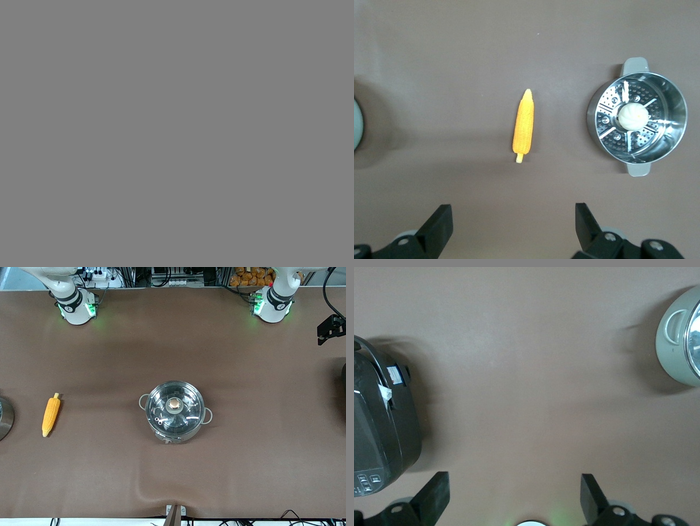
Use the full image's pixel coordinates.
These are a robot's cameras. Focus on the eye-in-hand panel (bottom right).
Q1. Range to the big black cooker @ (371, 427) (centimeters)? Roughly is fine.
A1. ~48 centimeters

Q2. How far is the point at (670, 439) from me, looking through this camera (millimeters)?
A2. ~636 millimeters

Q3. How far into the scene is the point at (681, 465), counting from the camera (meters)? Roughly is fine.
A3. ~0.65 meters

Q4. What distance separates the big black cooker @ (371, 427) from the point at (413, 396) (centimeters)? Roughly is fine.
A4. ~18 centimeters

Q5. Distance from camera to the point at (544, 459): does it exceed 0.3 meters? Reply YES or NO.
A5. YES

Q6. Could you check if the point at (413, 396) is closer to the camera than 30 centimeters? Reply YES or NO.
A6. NO

